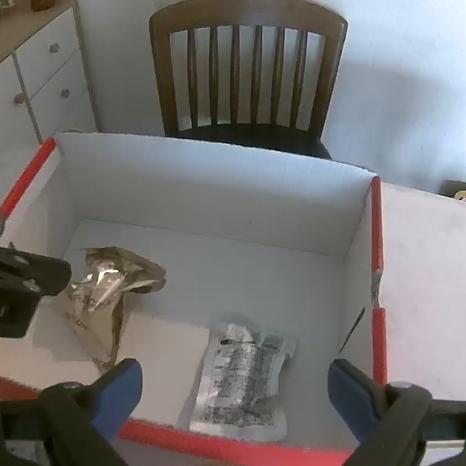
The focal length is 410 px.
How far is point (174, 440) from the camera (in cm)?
21.2
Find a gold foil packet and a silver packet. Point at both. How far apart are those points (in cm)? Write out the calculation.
Gold foil packet: at (90, 303), depth ≈ 30.2 cm
Silver packet: at (244, 357), depth ≈ 30.1 cm
Gap in the image plane ≈ 12.7 cm
Depth gap = 30.2 - 30.1 = 0.1 cm
Straight-line distance = √(gap in the image plane² + depth gap²) = √(12.7² + 0.1²) = 12.7 cm
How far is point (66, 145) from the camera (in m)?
0.321
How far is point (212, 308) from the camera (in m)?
0.345
